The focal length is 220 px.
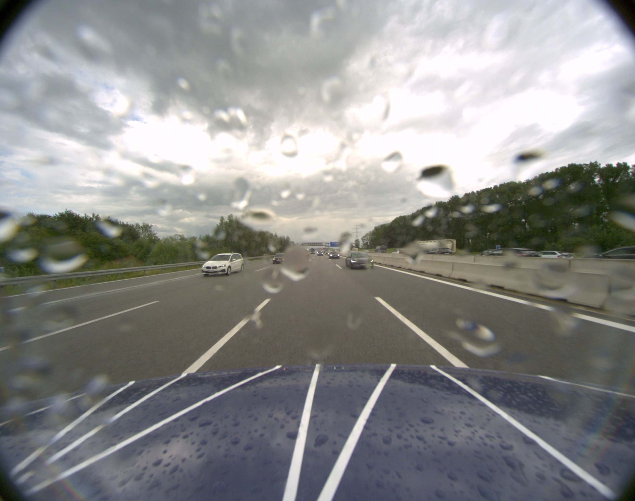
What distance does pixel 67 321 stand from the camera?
19.5ft

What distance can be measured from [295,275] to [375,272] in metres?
5.69

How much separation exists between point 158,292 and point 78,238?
46.7 m

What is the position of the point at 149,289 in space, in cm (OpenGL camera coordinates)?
(-837, -182, -1103)

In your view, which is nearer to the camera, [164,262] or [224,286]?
[224,286]

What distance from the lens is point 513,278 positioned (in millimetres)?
7628

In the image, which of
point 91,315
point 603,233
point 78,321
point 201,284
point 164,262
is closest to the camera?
point 78,321

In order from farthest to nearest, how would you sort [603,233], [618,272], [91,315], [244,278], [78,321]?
[603,233], [244,278], [618,272], [91,315], [78,321]

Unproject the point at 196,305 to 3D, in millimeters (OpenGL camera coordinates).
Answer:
(-3955, -1704, -7209)

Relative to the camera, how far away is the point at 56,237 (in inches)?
1472

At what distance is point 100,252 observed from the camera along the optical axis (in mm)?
38868

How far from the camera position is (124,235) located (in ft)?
176

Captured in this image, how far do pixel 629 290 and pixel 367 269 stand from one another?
1401 cm

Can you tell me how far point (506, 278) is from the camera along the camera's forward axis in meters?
7.95

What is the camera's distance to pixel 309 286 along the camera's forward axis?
10609 mm

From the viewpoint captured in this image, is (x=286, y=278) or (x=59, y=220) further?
(x=59, y=220)

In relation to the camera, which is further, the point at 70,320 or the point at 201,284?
the point at 201,284

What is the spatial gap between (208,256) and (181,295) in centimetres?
2514

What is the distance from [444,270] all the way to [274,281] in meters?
9.29

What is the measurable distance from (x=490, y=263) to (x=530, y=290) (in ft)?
28.8

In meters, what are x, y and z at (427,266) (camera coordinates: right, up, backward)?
(6.73, -0.85, -13.82)

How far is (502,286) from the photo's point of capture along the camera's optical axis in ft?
26.3

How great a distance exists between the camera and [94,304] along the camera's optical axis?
7875 mm
